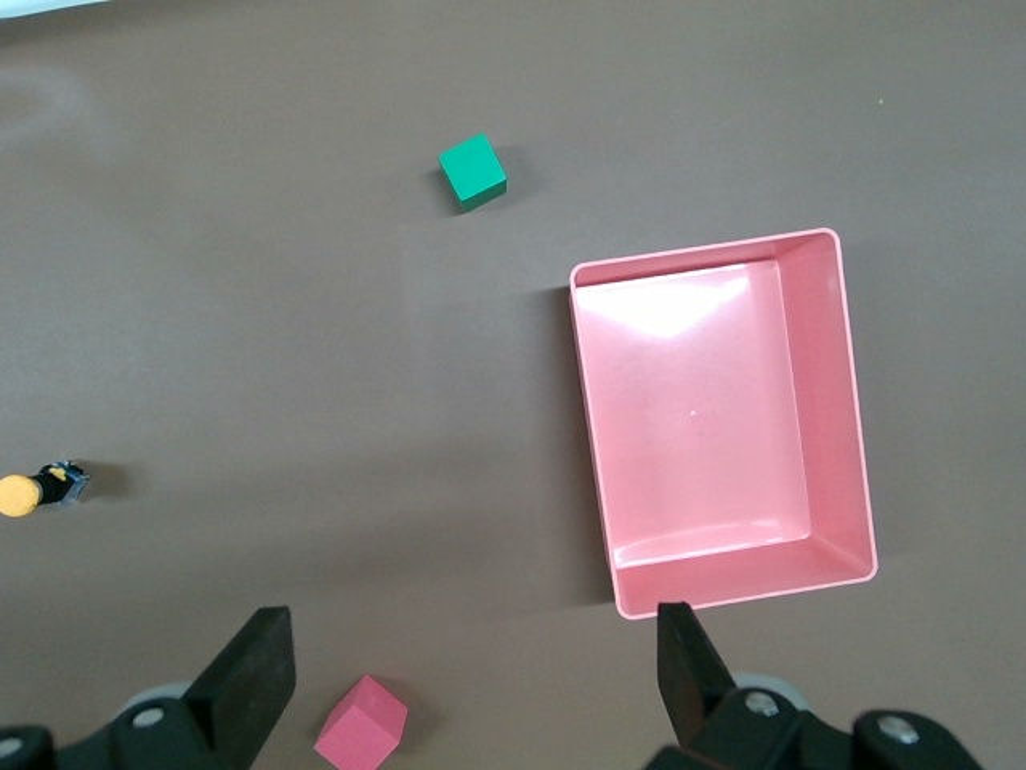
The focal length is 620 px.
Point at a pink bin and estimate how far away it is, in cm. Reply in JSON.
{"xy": [717, 368], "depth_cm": 64.5}
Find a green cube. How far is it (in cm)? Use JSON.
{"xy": [472, 167], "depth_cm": 58.3}
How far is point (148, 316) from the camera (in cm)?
63.0
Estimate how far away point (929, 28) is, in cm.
62.6
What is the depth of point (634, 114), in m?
0.627
